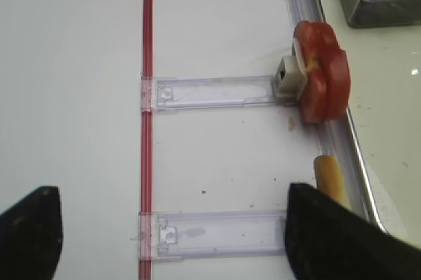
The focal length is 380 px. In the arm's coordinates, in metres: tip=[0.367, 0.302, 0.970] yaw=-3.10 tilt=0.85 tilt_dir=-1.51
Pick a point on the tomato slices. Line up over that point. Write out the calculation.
Tomato slices: at (323, 82)
Going straight down, the gripper lands at: (177, 277)
Gap right in the picture: about 0.123 m
Gap up in the picture: about 0.141 m
Picture right, in the arm's axes = (cos(yaw), sin(yaw)) = (cos(-3.10), sin(-3.10)) = (-0.999, -0.042)
Picture up, in the arm's axes = (-sin(yaw), cos(yaw)) = (0.042, -0.999)
Move = gap right * picture right + gap up * picture up = 0.123 * (-0.999, -0.042) + 0.141 * (0.042, -0.999) = (-0.117, -0.146) m
Goal = tip + move = (0.367, 0.302) + (-0.117, -0.146) = (0.250, 0.156) m
Distance to move = sqrt((-0.117)^2 + (-0.146)^2) = 0.187 m
Lined up before the move (within 0.02 m)? 0.187 >= 0.02, so no
